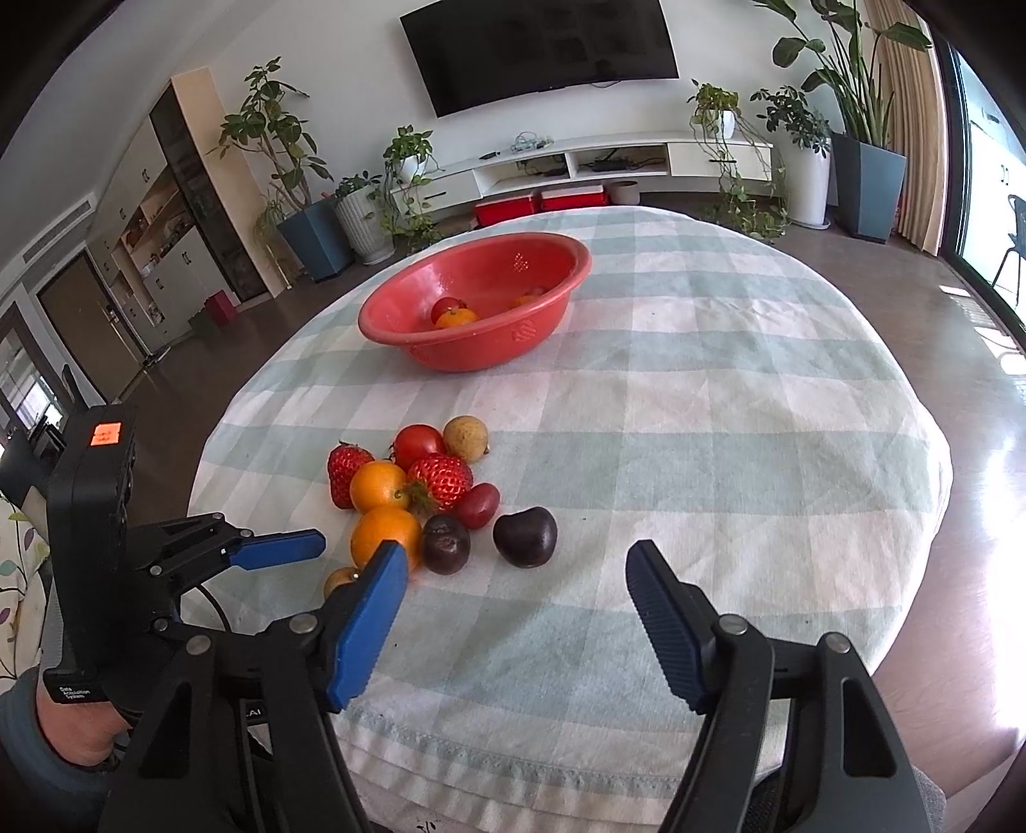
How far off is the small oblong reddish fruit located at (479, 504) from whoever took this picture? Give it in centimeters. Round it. Approx. 20 cm.
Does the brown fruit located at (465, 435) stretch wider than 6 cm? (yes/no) No.
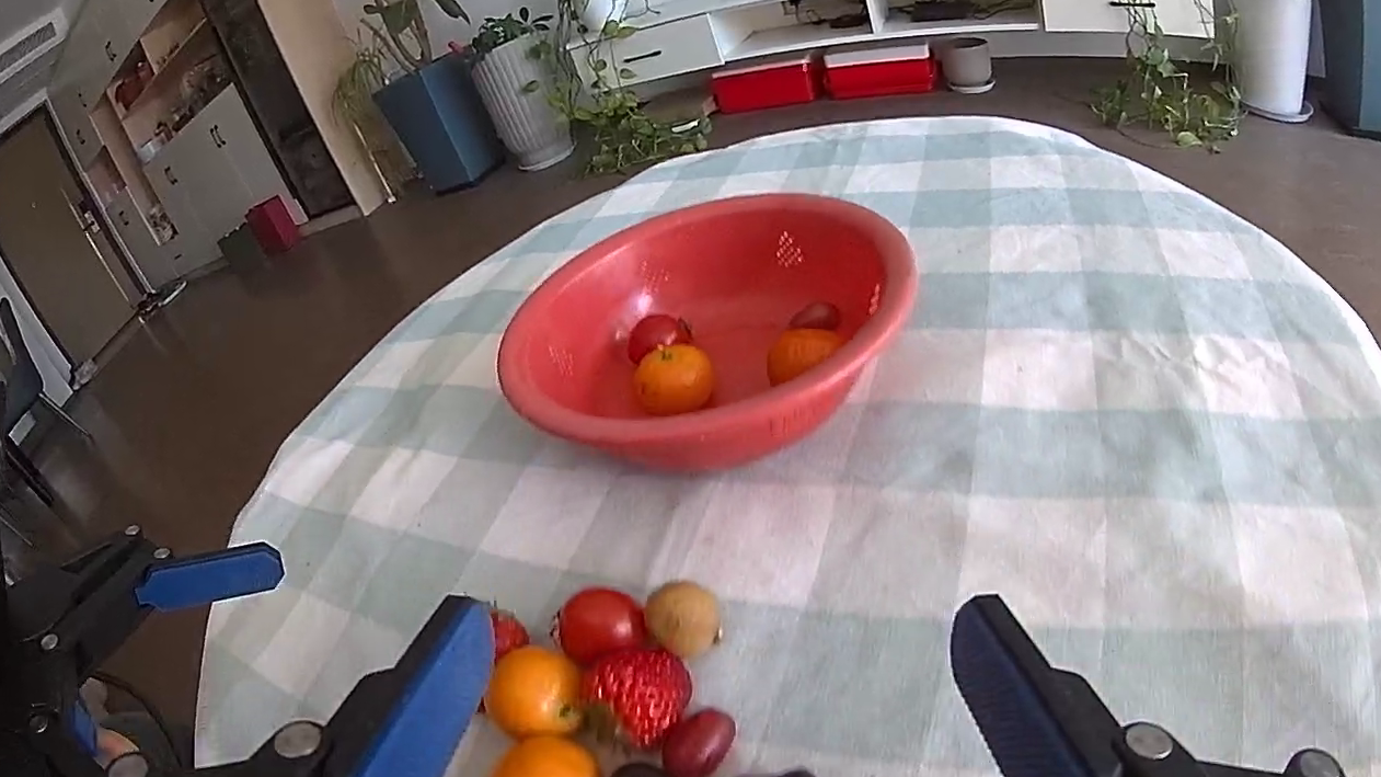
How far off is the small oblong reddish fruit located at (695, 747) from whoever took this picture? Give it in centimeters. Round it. Approx. 19 cm.
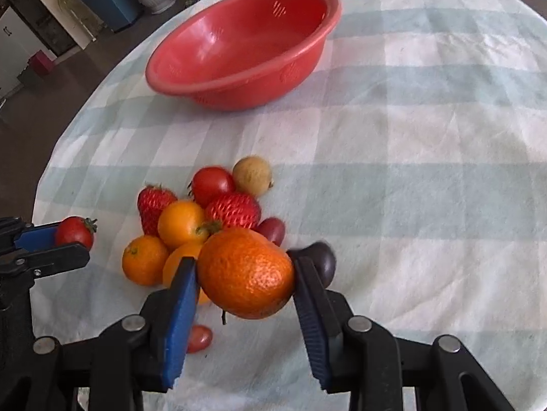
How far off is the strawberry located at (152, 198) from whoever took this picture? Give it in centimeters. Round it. Approx. 23 cm.
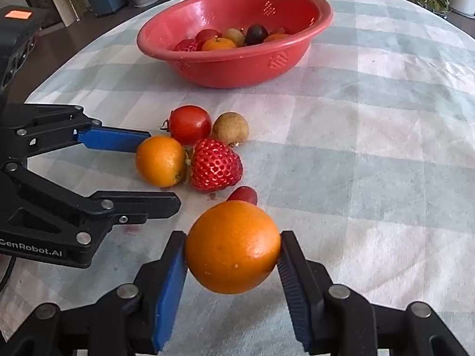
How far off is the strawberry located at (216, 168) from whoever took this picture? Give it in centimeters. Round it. Approx. 17 cm.
